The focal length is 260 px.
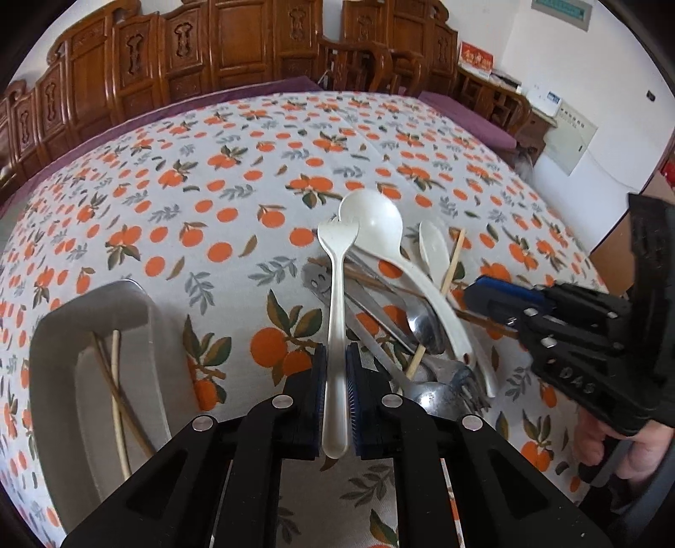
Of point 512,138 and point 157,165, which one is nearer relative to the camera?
point 157,165

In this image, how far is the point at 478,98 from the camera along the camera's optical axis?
942 millimetres

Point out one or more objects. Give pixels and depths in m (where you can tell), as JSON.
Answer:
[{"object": "white plastic fork", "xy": [336, 295], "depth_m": 0.150}, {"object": "grey tray", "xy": [55, 380]}]

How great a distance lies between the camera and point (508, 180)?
35.6 cm

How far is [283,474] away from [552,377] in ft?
0.50

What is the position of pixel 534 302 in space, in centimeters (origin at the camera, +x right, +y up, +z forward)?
(13.2, -1.0, 13.7)

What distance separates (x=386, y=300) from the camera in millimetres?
193

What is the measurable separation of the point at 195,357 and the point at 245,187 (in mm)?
178

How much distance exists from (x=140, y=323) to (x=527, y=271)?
371 millimetres

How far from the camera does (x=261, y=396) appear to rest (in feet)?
0.48

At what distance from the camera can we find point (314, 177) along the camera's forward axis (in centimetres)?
26.6

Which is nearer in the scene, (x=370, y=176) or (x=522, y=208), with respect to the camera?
(x=370, y=176)

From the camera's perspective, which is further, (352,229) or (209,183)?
(209,183)

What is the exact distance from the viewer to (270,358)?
0.16 m

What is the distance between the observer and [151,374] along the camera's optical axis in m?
0.14

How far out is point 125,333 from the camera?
14.4cm

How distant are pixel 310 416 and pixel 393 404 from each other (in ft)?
0.09

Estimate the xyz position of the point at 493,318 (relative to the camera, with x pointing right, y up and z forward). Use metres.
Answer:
(0.097, -0.020, 0.140)
